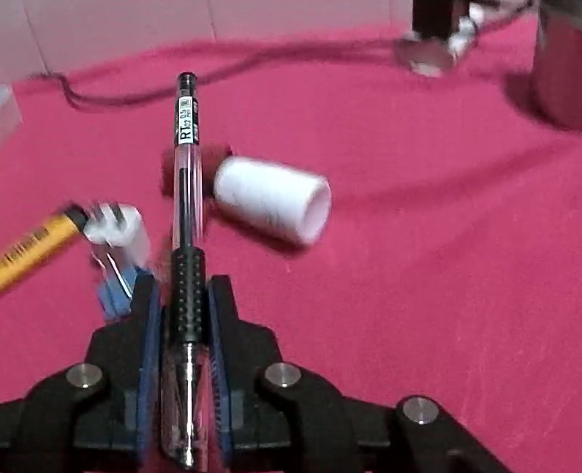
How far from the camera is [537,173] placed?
0.278 metres

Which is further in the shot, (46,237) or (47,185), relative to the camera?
(47,185)

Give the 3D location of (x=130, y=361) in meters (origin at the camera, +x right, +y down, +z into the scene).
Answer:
(-0.031, 0.026, 0.085)

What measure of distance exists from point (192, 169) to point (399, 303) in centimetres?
13.1

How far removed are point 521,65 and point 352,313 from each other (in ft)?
1.033

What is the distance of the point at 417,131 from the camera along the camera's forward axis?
1.038 ft

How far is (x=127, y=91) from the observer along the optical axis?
1.252ft

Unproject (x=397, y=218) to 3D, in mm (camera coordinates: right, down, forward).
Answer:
(63, -9, 263)

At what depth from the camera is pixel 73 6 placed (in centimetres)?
37.8

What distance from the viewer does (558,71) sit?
28.6 centimetres

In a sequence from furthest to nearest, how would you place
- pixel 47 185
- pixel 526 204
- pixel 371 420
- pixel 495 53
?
pixel 495 53
pixel 47 185
pixel 526 204
pixel 371 420

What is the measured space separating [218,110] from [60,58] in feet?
0.723

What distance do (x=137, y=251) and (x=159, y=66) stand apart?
25.2 centimetres

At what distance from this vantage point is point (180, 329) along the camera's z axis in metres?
0.112

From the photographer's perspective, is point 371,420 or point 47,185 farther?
point 47,185

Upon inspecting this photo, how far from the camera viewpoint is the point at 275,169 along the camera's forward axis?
0.812 ft

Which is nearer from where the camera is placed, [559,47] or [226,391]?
[226,391]

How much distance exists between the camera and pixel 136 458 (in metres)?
0.067

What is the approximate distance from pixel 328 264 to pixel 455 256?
72 millimetres

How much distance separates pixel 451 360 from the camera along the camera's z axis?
0.202 metres

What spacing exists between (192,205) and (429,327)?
5.42 inches

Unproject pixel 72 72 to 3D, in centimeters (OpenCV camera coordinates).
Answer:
(-23.0, -17.4, 41.7)

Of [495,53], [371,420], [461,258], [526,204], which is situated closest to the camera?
[371,420]
